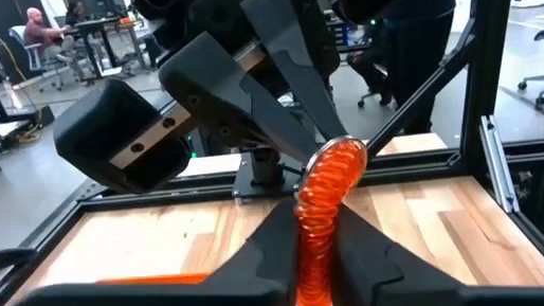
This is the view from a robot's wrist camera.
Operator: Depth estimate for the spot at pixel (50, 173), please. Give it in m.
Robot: About 3.065 m
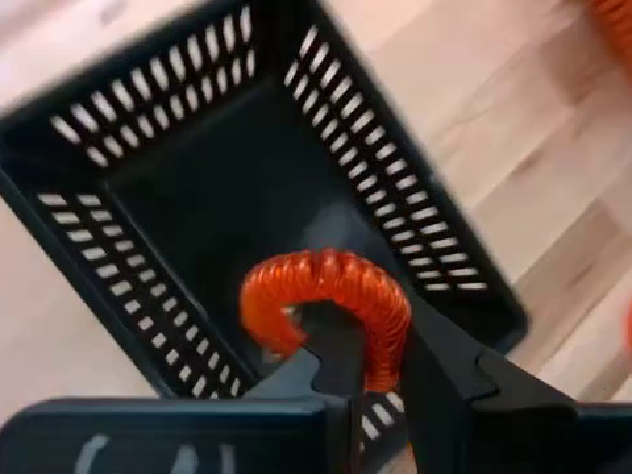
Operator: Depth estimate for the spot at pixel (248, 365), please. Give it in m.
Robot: About 0.186 m
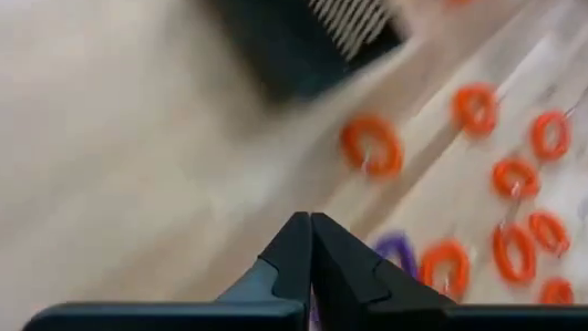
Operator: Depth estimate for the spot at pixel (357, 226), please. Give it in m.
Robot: About 0.275 m
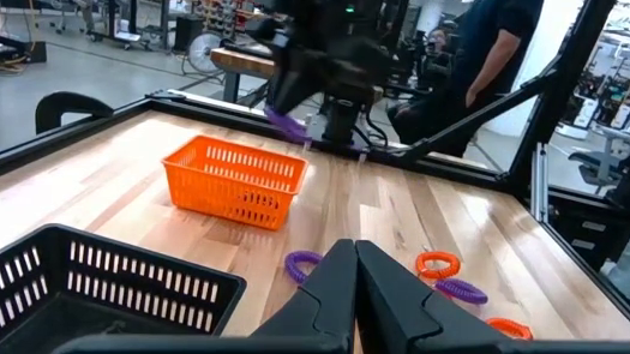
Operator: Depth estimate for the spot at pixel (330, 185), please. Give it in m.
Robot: About 0.610 m
